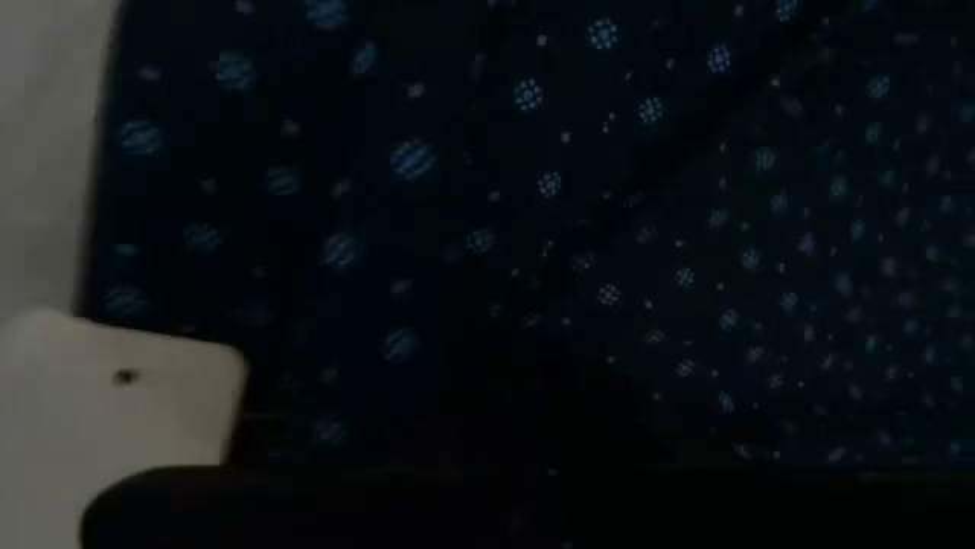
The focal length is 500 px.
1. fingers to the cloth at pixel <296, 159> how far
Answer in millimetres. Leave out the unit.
66
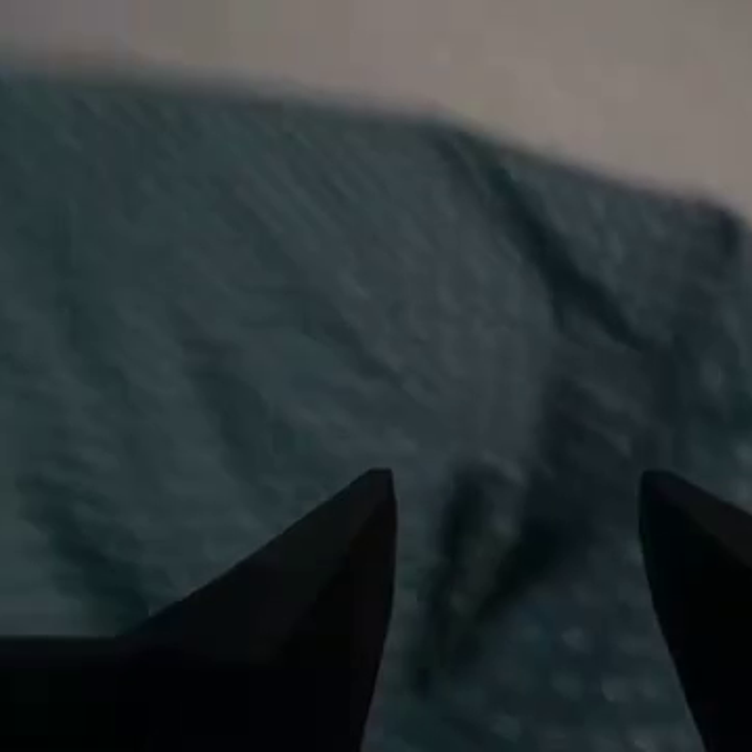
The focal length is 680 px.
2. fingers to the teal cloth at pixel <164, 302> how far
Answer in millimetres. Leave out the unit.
127
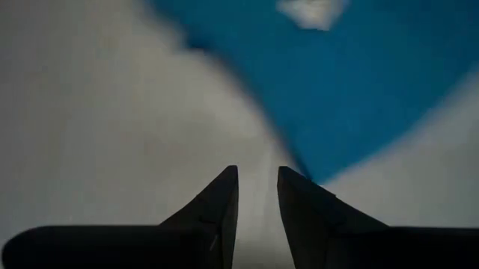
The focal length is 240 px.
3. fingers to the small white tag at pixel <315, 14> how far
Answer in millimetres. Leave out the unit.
194
